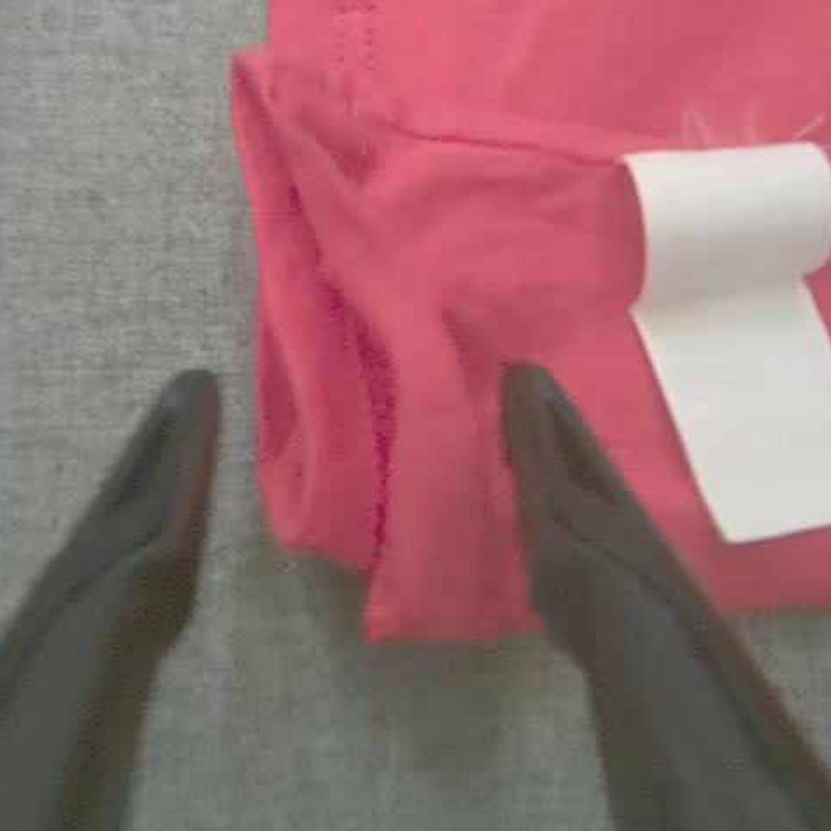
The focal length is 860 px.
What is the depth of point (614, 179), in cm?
12.4
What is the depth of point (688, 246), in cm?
11.7
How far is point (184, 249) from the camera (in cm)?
12.5
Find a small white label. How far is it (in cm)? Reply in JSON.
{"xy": [735, 204], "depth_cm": 11.7}
